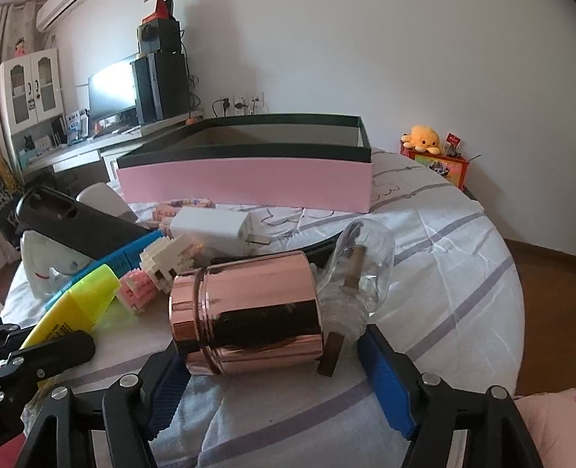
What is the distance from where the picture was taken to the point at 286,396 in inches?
3.54

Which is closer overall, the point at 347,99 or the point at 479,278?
the point at 479,278

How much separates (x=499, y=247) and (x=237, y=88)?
141.7 centimetres

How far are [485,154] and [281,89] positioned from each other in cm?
116.0

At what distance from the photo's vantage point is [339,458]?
6.7cm

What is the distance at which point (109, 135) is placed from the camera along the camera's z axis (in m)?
1.11

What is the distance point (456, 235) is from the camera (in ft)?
0.61

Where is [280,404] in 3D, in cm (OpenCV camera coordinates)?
(-0.2, 6.6, 8.7)

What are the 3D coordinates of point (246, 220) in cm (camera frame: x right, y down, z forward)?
(-2.5, -0.8, 15.7)

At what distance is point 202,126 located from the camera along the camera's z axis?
42.6cm

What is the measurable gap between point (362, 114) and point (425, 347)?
131.6 centimetres

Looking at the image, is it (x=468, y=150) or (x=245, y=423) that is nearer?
(x=245, y=423)

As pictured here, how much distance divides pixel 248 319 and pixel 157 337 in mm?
68

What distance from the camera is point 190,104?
1.28 metres

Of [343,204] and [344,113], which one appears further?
[344,113]

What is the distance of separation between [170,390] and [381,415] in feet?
0.26

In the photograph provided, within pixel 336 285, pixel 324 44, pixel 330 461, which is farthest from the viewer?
pixel 324 44

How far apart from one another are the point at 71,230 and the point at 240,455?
0.595 feet

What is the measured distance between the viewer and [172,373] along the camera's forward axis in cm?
7.4

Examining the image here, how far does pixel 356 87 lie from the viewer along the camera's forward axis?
1134mm

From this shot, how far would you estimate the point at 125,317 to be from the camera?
126mm

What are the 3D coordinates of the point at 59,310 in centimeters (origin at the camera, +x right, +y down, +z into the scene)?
(-11.3, 3.4, 8.9)

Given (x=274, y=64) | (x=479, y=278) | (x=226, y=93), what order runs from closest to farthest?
(x=479, y=278) < (x=274, y=64) < (x=226, y=93)
